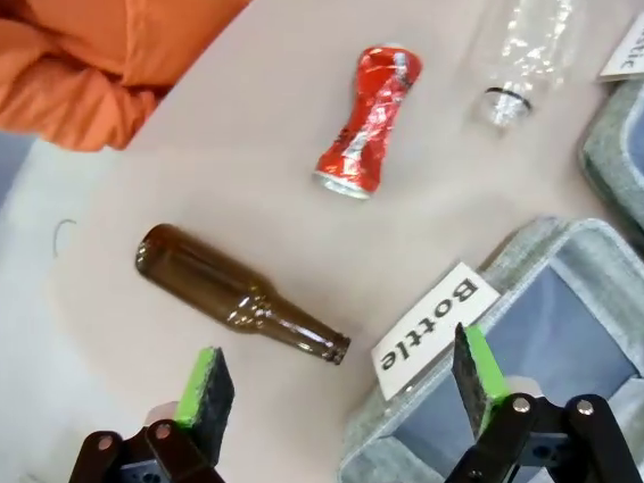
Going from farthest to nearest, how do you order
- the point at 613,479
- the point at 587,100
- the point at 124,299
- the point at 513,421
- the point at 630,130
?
the point at 124,299 → the point at 587,100 → the point at 630,130 → the point at 513,421 → the point at 613,479

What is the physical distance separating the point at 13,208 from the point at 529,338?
1.746 meters

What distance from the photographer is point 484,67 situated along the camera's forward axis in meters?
0.331

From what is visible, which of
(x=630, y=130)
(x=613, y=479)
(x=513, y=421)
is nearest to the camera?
(x=613, y=479)

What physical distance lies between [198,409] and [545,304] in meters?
0.318

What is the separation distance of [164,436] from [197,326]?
0.294m

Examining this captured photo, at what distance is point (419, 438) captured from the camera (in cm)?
34.0

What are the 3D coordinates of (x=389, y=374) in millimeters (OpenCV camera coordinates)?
(52, 102, 304)

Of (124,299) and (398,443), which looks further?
(124,299)

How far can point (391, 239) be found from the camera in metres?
0.345

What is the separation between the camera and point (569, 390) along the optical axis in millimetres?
320

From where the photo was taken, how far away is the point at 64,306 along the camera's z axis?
39.6 cm

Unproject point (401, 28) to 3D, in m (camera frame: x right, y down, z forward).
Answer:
(0.073, -0.196, 0.341)

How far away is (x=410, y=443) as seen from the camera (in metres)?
0.341

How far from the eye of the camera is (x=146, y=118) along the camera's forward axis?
0.413 metres

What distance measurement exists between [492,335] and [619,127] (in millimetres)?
202

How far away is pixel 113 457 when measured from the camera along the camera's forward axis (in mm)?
82

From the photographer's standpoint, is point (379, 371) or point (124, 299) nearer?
point (379, 371)

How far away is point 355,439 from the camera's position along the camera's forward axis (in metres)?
0.287

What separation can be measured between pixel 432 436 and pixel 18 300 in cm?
162.9

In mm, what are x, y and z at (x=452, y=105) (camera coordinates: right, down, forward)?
(114, -120, 336)

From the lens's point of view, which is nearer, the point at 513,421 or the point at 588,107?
the point at 513,421

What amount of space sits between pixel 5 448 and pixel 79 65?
6.586 ft
